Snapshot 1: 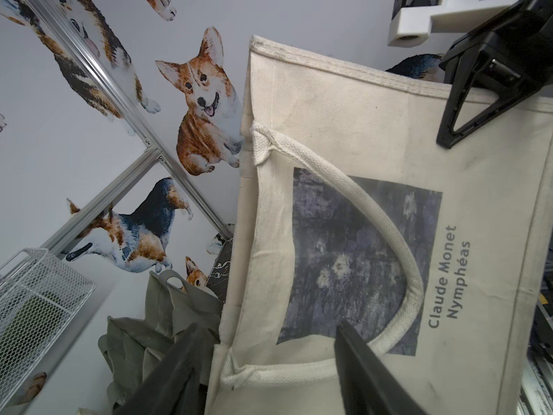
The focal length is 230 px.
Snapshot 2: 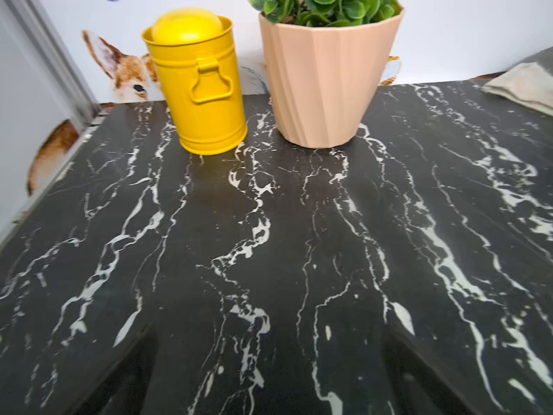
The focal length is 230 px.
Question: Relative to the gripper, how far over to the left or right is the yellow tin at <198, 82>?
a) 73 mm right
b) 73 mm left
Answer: b

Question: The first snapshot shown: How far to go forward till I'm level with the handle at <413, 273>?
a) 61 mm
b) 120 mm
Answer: b

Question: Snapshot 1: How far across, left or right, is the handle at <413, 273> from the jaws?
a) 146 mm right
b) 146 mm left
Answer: a

